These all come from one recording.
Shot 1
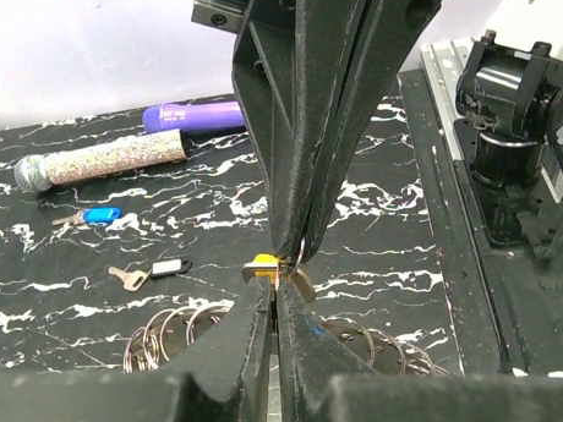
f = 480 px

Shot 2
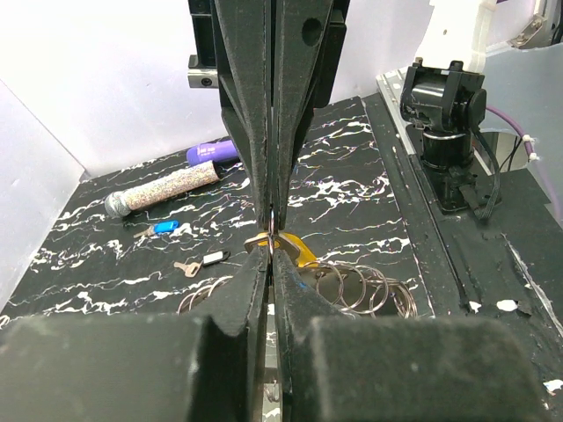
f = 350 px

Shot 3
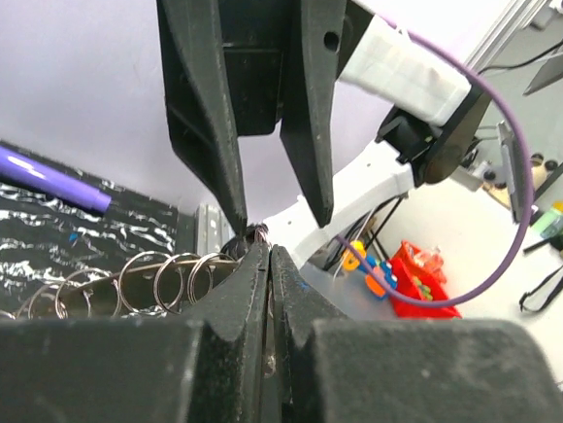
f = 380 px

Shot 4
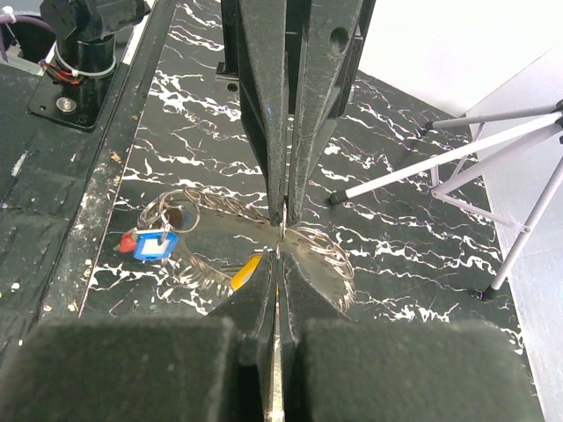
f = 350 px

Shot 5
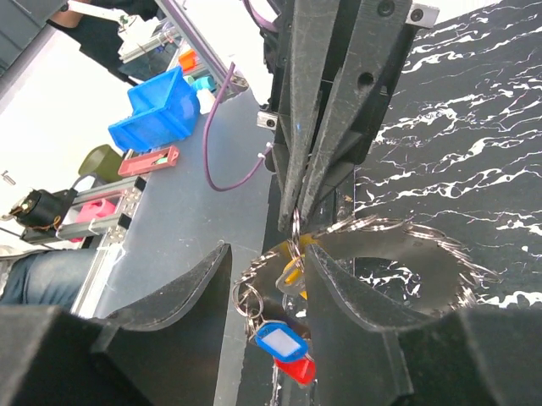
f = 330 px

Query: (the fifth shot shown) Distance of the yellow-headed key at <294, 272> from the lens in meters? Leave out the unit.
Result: 0.171
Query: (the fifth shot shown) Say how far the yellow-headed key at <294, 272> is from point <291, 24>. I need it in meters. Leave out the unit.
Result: 0.131
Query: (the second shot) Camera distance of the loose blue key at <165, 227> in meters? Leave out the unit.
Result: 0.607
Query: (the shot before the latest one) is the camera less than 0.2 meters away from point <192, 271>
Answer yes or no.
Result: no
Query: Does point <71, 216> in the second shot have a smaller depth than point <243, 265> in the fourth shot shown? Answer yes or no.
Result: no
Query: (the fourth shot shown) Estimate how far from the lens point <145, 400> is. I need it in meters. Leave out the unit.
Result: 0.029
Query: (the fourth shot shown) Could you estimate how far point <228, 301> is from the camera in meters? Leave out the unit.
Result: 0.090
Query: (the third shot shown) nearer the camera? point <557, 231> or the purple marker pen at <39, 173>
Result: purple marker pen at <39, 173>
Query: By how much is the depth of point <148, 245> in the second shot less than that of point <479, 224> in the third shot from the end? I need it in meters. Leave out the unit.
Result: 2.032
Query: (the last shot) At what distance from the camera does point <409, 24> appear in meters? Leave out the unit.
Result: 0.166
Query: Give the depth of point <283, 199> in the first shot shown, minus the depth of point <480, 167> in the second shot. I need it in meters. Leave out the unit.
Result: -0.307
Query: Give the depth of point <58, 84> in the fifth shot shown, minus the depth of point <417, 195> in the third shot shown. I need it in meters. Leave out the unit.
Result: -0.844
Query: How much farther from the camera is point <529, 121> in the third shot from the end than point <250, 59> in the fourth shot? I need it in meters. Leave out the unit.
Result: 2.613
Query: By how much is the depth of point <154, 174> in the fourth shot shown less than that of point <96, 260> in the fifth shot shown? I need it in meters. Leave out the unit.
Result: 0.345
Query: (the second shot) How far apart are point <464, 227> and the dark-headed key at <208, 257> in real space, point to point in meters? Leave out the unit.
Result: 0.352
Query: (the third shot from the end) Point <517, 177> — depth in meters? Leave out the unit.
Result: 0.645
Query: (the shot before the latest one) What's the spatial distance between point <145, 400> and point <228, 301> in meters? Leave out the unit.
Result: 0.062
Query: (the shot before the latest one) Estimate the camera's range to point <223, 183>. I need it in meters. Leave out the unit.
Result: 0.463
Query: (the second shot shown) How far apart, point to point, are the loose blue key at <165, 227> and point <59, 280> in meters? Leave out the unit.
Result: 0.218
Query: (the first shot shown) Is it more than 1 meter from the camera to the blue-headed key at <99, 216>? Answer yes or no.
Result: no
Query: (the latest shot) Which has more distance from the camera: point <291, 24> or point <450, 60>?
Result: point <450, 60>
